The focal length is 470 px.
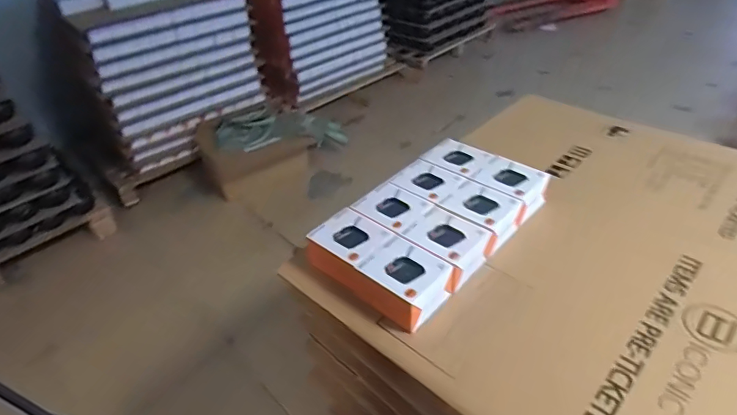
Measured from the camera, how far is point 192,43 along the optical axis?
2.15 metres

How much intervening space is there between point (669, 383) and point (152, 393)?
1.56 meters

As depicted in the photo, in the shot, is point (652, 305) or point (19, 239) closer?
point (652, 305)

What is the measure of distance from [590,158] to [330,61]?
2.10 metres

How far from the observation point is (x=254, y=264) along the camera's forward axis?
2257mm

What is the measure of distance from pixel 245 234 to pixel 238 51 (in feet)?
2.86

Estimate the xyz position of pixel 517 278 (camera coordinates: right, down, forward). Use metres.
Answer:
(0.234, 0.112, 0.738)

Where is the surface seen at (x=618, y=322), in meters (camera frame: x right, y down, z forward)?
(0.349, 0.161, 0.656)

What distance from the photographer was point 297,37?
8.496 ft

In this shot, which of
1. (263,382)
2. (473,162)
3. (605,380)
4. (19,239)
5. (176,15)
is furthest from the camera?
(176,15)

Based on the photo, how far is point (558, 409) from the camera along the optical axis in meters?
0.57

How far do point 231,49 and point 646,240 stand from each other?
1994 millimetres

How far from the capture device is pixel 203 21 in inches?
84.47

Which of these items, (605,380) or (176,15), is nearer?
(605,380)

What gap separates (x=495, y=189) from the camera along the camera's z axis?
2.668 feet

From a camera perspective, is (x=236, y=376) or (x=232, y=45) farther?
(x=232, y=45)

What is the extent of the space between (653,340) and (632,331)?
26 millimetres

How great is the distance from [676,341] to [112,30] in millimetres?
2129

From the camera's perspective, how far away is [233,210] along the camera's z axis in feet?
7.37

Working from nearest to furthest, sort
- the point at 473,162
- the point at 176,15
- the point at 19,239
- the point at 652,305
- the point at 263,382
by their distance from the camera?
the point at 652,305, the point at 473,162, the point at 263,382, the point at 19,239, the point at 176,15

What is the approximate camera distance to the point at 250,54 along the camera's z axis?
229.6cm

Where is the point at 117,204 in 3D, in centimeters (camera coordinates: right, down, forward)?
(-113.4, -1.5, 212.2)

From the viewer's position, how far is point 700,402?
1.839ft
